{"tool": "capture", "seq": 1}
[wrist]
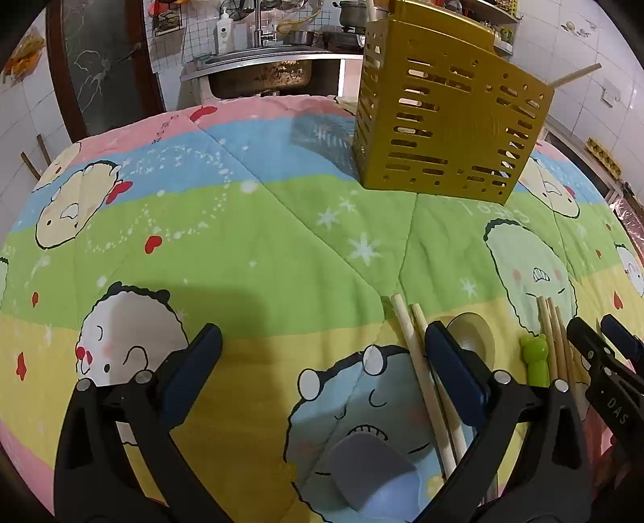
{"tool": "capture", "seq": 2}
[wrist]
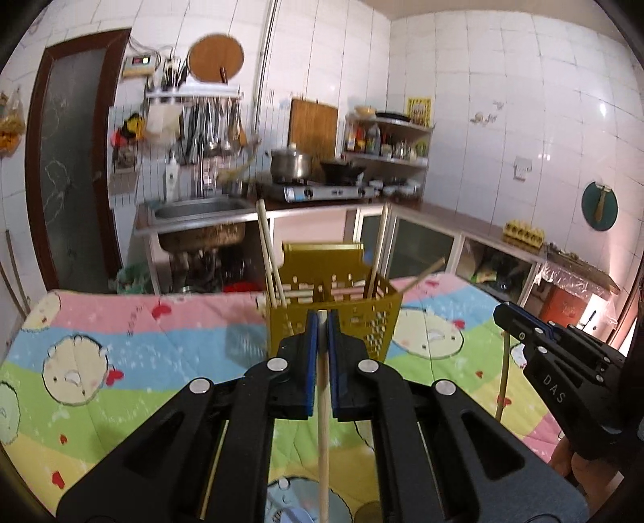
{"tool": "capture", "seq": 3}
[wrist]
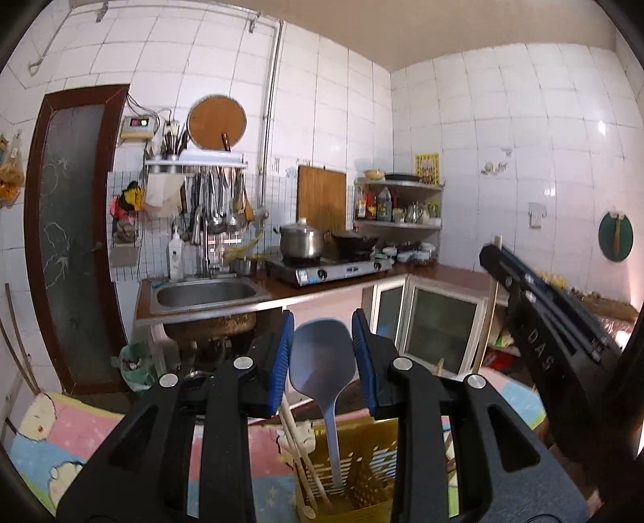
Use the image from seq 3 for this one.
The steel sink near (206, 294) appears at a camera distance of 100.6 cm.
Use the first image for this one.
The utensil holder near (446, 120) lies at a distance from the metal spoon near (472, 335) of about 13.8 cm.
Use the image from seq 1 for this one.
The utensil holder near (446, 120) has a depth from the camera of 13.7 cm.
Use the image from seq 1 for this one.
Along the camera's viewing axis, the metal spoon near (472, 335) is 10.5 cm out.
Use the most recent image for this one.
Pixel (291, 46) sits 138.0 cm from the camera.
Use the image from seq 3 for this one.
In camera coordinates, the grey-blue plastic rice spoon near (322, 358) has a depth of 10.4 cm.
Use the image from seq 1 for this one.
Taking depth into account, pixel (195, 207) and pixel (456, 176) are 20.3 cm apart.
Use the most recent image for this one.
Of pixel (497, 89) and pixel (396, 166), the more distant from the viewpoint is pixel (396, 166).
